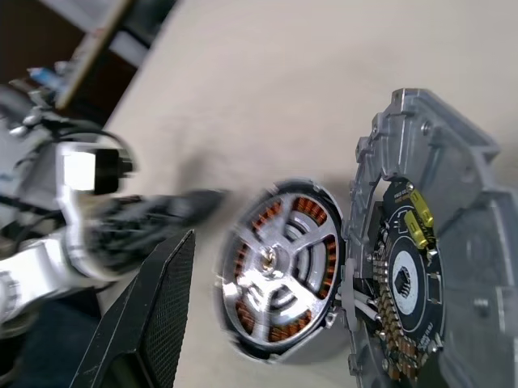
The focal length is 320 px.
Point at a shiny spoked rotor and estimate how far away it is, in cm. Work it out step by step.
Position in the image: (281, 262)
Edges: (273, 352), (287, 186)
Apparent size = √((287 - 273)² + (352 - 186)²) = 167 px
Actual size ≈ 7.9 cm
Distance from the camera = focal length · actual size / apparent size = 320 · 7.9 / 167 = 15.1 cm
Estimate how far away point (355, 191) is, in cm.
12.6
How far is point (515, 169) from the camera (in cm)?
12.2
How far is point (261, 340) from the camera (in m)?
0.141
